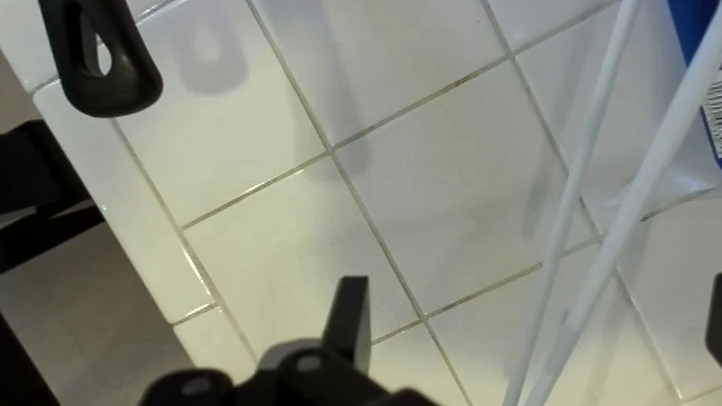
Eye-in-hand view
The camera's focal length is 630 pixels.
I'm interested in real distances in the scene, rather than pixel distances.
Next, the distance between the point at column 41, row 37 and the point at column 535, row 286. -> 30.8cm
Please determine how far apart the point at column 355, row 171 and the point at column 234, row 359 are. -> 14.1cm
i need the depth for the point at column 98, row 137 -> 37.9cm
Can you tell how far the point at column 452, row 171 is from the camera? -> 34.7cm
How far away does the point at column 355, row 171 sit from the point where this was shot? -> 35.7cm
Where along the depth axis is the point at column 103, row 48, counting from the camera? -> 35.6cm
If I'm looking through this camera, how far away is the point at column 234, row 359? -> 39.5cm
